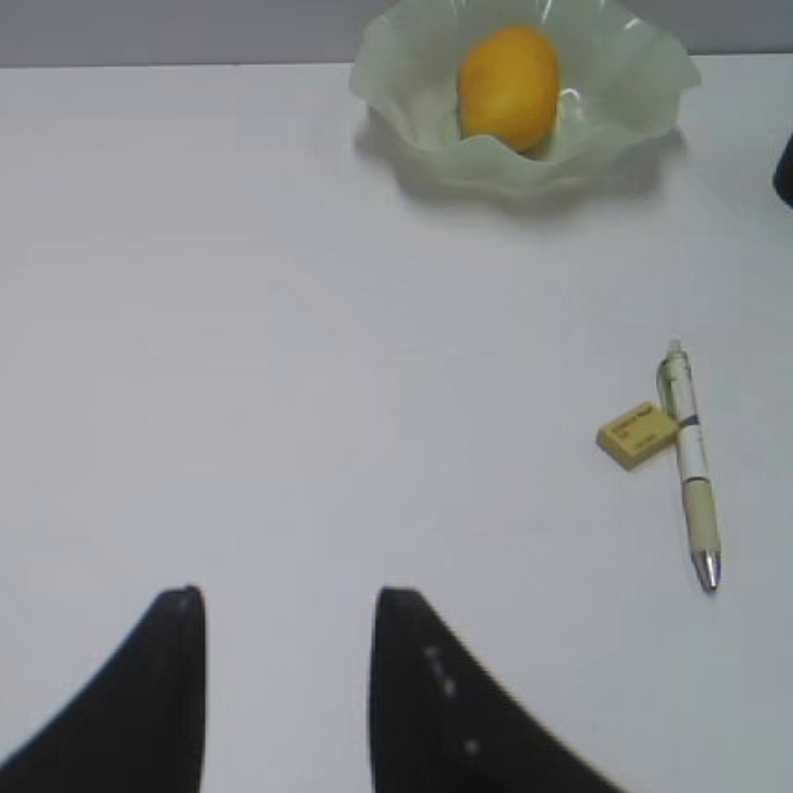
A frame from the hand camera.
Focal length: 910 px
The lateral move that lines the hand up with the eraser is 17.2cm right.
Counting only the direction the gripper points, the eraser is ahead of the jaw tips by 29.7cm.
